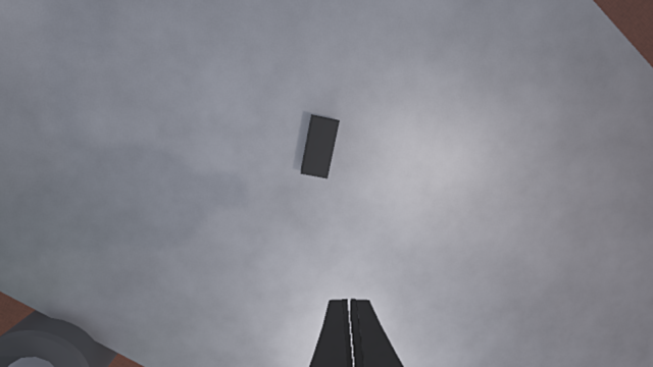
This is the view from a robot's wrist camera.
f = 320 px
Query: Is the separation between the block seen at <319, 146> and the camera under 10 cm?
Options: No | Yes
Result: No
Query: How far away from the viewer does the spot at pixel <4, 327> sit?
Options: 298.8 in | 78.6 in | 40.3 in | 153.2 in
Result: 40.3 in
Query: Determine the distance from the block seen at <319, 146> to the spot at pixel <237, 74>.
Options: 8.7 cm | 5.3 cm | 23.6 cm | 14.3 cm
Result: 8.7 cm
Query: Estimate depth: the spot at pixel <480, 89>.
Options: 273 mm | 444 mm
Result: 273 mm
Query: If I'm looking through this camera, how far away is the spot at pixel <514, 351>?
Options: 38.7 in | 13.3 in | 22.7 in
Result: 13.3 in
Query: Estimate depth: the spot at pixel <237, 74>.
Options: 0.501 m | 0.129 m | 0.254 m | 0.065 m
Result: 0.254 m
